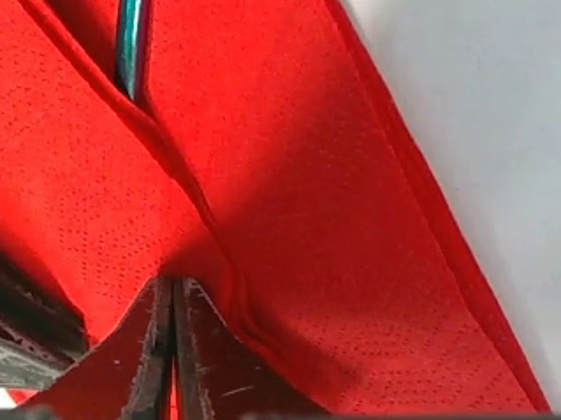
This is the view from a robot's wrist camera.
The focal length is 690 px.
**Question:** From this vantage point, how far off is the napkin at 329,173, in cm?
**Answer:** 11.2

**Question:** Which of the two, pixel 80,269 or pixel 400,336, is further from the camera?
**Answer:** pixel 80,269

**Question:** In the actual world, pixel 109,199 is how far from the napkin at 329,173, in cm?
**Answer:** 4.8

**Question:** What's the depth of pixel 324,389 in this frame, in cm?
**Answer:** 14.2

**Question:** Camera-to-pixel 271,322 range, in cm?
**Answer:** 13.8

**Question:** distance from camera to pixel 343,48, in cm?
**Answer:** 10.0

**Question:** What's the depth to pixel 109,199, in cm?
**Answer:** 13.6

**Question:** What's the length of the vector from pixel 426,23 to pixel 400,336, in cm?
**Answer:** 5.6

